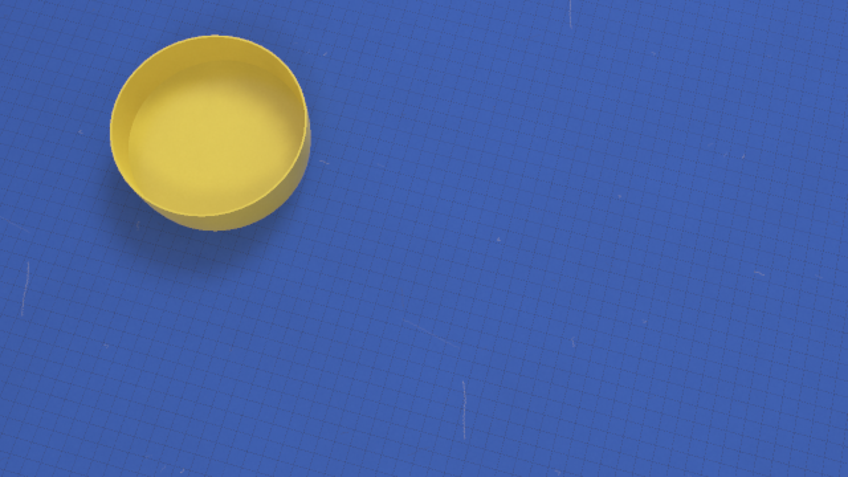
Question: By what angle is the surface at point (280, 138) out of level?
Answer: 0°

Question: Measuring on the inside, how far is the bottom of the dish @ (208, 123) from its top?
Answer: 26 millimetres

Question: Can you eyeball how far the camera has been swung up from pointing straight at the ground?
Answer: 17°

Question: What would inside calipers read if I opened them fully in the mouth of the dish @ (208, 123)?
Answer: 109 millimetres

